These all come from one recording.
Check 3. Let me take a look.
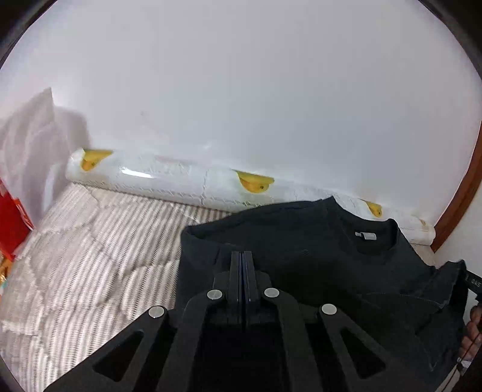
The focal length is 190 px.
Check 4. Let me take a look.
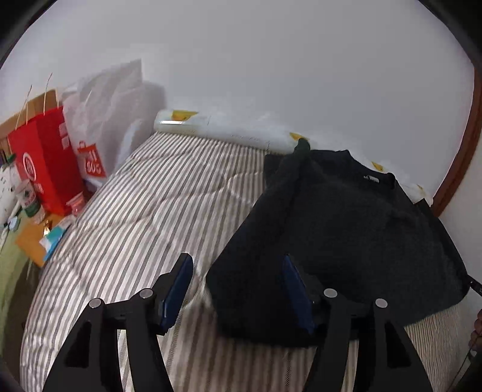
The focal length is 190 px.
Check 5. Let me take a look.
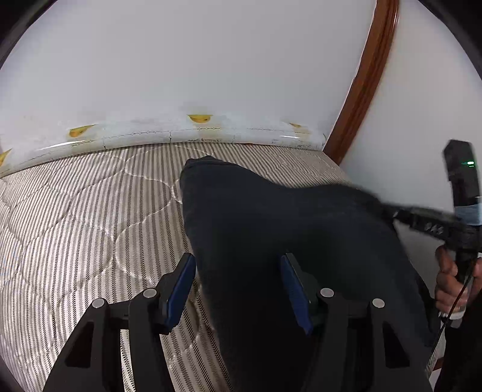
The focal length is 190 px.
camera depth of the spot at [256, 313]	10.4 centimeters.
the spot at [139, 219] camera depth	19.4 centimeters.
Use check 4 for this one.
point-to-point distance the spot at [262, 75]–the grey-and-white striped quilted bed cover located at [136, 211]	35.3 centimeters.
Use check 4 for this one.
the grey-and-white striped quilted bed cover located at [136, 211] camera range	19.3 centimeters.
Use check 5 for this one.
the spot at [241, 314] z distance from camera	10.3 centimeters.
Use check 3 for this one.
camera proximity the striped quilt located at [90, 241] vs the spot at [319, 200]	The striped quilt located at [90, 241].
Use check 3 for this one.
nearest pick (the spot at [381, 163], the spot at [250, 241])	The spot at [250, 241].
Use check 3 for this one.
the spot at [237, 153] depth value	26.9 centimeters.
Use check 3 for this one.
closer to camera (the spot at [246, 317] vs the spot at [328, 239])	The spot at [246, 317].
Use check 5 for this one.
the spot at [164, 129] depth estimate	29.9 centimeters.
